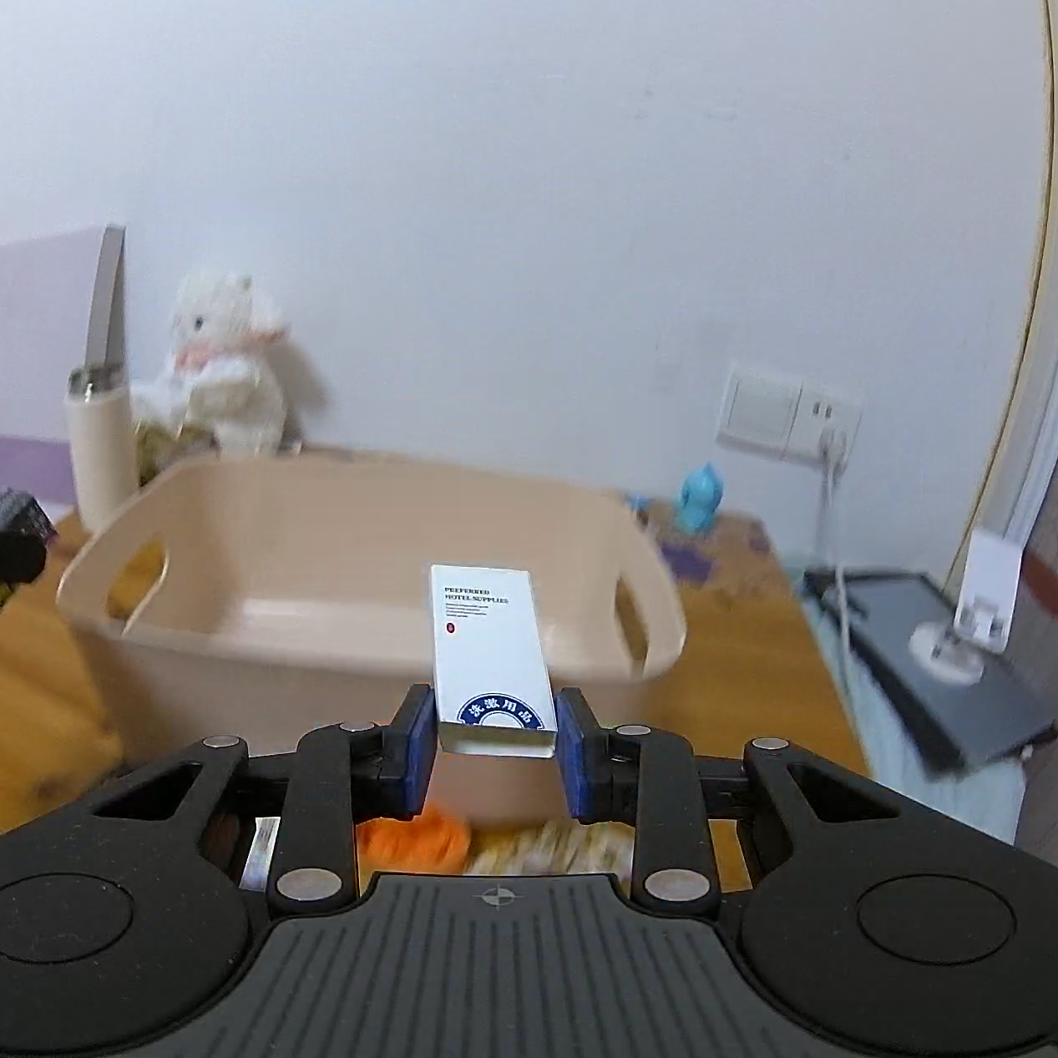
What is the Euclidean distance between the beige plastic bin at pixel (285, 619) and the white box at pixel (493, 690)? Use a full sentence. The segment joining the beige plastic bin at pixel (285, 619) and the white box at pixel (493, 690) has a length of 340 mm.
Set the gripper width for the white box at pixel (493, 690): how wide is it? Use a full sentence. The real width of the white box at pixel (493, 690) is roughly 25 mm.
